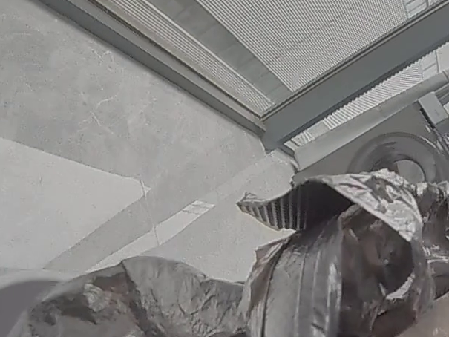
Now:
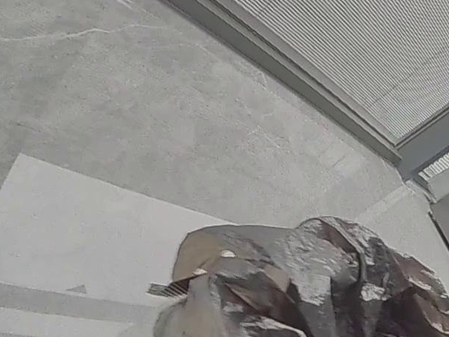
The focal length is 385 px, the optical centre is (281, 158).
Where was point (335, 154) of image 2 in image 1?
[183, 132]
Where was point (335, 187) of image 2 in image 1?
[176, 167]
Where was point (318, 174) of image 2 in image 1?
[157, 155]
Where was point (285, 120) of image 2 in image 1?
[128, 102]
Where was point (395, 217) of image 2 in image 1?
[245, 191]
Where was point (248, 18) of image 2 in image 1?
out of view
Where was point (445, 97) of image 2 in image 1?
[310, 74]
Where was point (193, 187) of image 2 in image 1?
[8, 185]
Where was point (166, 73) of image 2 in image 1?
out of view
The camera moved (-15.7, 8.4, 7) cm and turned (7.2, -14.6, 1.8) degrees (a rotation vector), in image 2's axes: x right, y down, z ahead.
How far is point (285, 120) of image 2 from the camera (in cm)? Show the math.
Same point in image 1: (128, 102)
Lens distortion: too large to triangulate
Depth by eye ≈ 97.7 cm
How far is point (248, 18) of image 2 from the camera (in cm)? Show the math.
Same point in image 1: out of view, so can't triangulate
Depth by eye ≈ 101.3 cm
